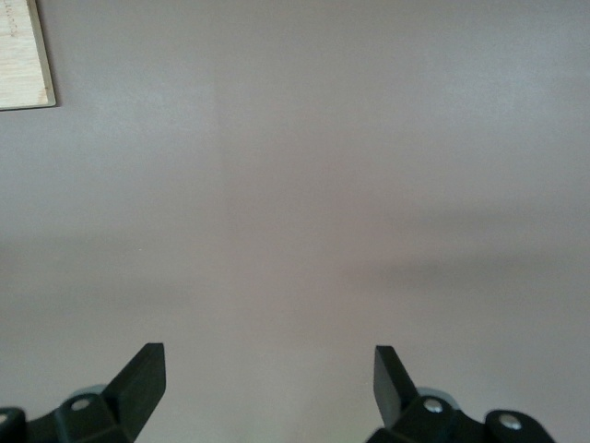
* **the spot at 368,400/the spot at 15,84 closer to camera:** the spot at 15,84
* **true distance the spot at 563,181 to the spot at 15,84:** 794 millimetres
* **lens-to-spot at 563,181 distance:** 515 millimetres
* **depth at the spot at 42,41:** 490 millimetres
